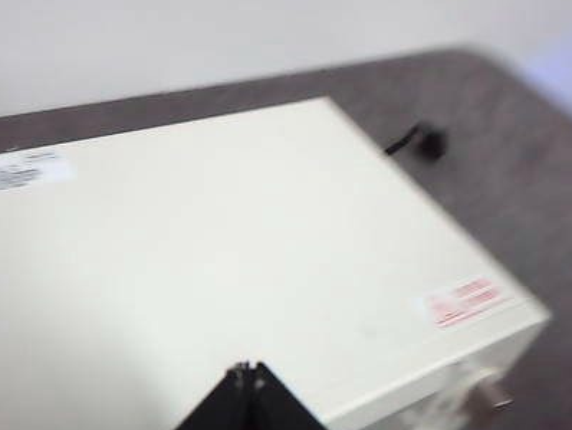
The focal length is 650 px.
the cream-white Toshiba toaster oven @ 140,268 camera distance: 306 millimeters.
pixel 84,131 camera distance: 696 millimeters.
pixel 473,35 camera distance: 1052 millimeters.
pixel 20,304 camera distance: 277 millimeters.
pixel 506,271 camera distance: 674 millimeters.
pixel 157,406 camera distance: 254 millimeters.
